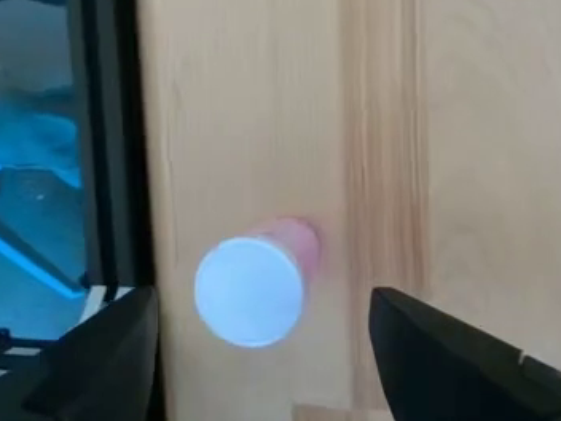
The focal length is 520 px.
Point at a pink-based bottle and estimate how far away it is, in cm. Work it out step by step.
Position in the image: (254, 283)
Edge pixels: (243, 234), (282, 339)
Size in the image = sqrt((282 - 243)^2 + (339 - 234)^2) = 112 px
Actual size ≈ 2.6 cm
Depth = focal length * actual size / size in the image = 520 * 2.6 / 112 = 12.1 cm
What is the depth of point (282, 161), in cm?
17.8
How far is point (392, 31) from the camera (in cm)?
16.1
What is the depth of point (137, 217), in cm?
19.7
